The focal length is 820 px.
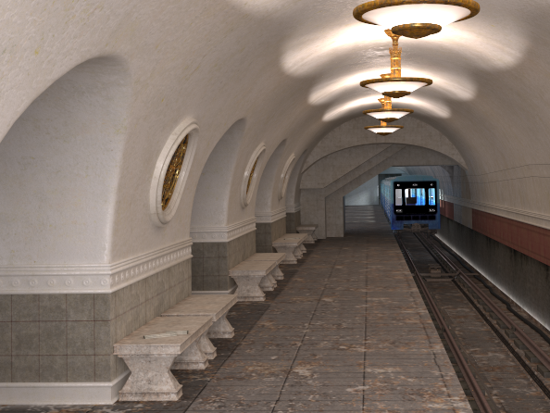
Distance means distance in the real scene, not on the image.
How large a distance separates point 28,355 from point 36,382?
0.84 feet

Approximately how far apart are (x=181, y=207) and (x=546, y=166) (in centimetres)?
719

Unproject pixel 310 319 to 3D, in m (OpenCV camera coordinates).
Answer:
(0.50, 1.57, 11.62)

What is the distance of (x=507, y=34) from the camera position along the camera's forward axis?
991cm

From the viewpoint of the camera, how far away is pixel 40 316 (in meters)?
7.52

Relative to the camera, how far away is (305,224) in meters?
27.1

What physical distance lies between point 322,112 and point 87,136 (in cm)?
1260

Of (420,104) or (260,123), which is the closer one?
(260,123)

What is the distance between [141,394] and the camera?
7.53 metres

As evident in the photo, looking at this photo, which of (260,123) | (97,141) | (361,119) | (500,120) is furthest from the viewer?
(361,119)

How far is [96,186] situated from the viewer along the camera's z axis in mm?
7355

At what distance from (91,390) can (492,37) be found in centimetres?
655

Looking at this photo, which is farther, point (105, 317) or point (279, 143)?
point (279, 143)

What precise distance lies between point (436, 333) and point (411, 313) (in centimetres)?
159

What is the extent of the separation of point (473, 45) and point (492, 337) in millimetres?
6659

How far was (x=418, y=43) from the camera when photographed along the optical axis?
12297mm

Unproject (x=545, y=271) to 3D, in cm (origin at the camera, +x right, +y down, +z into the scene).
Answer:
(523, 127, 1571)

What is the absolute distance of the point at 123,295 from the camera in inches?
309

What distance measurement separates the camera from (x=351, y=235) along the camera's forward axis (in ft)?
94.1

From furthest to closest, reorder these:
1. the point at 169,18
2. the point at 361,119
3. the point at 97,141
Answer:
the point at 361,119
the point at 97,141
the point at 169,18

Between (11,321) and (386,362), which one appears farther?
(386,362)

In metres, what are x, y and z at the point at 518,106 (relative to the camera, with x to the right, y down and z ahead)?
(4.05, -1.66, 13.37)

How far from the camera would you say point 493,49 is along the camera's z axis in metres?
11.1
